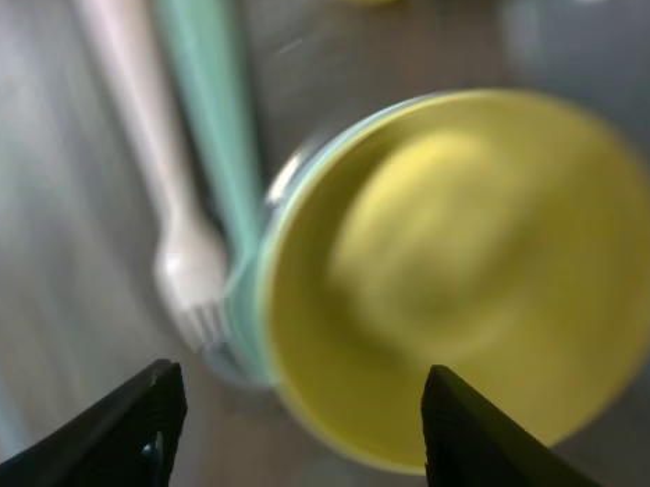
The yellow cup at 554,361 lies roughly 113 millimeters from the fingertips.
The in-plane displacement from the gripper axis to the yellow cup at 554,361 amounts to 91 millimeters right and 37 millimeters down.
